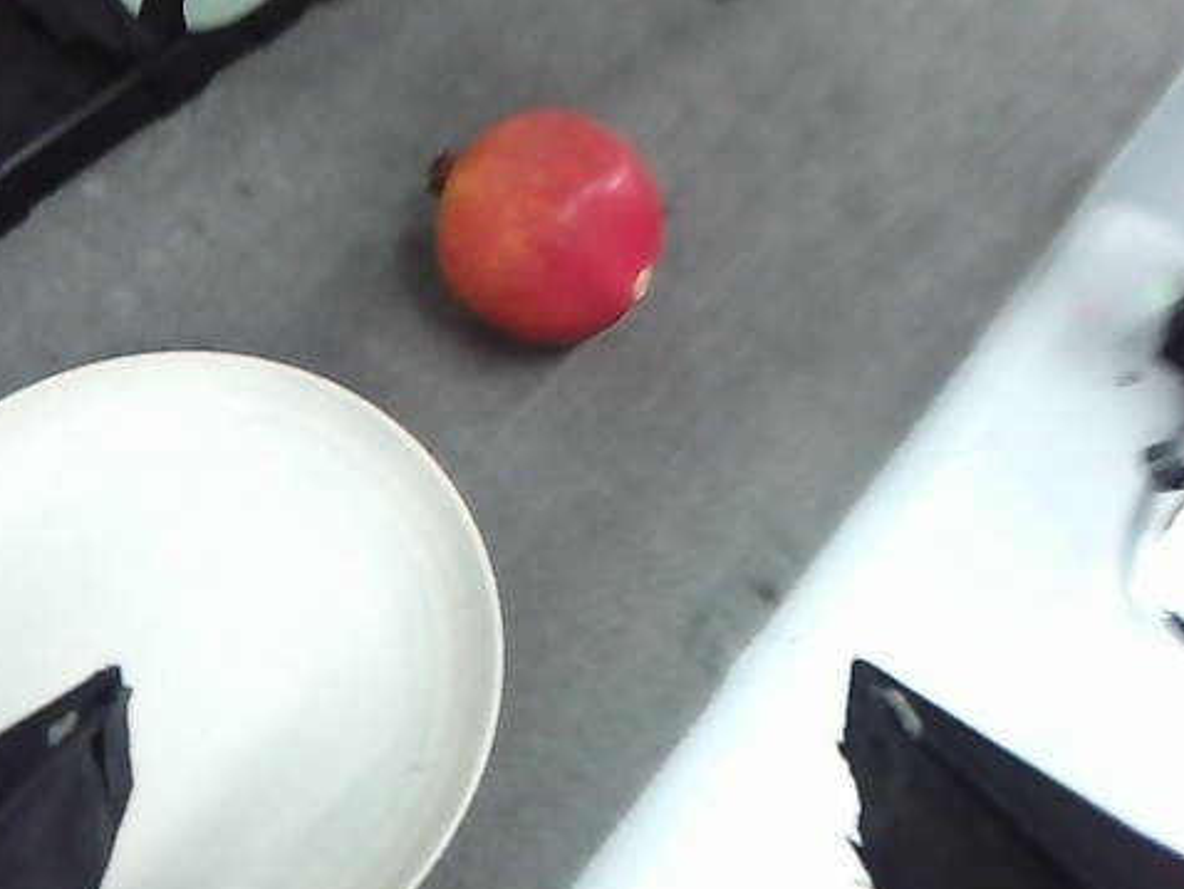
Vertically in the image, from the pomegranate to the plate at pixel [214, 523]: up or down?

down

Could you check if the pomegranate is to the left or right of the plate at pixel [214, 523] in this image?

right

Does the pomegranate span less than 0.035 meters in width?

no

